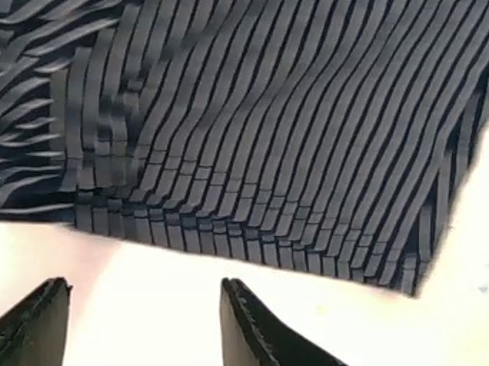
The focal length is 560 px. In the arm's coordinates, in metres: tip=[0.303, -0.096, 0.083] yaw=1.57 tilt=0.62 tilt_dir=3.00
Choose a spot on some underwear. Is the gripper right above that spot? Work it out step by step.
Underwear: pixel (242, 53)
Where the gripper would land: (134, 214)
Gap right in the picture ≈ 0.041 m
Gap up in the picture ≈ 0.061 m
Picture right, in the arm's axes = (cos(yaw), sin(yaw)) = (cos(1.57), sin(1.57)) = (0.001, 1.000)
Picture up, in the arm's axes = (-sin(yaw), cos(yaw)) = (-1.000, 0.001)
Move = gap right × picture right + gap up × picture up = 0.041 × (0.001, 1.000) + 0.061 × (-1.000, 0.001) = (-0.061, 0.041) m
Goal = tip + move = (0.303, -0.096) + (-0.061, 0.041) = (0.242, -0.055) m
Length of the move = √((-0.061)² + 0.041²) = 0.073 m
Lined up (within 0.02 m)? 0.073 ≥ 0.02, so no
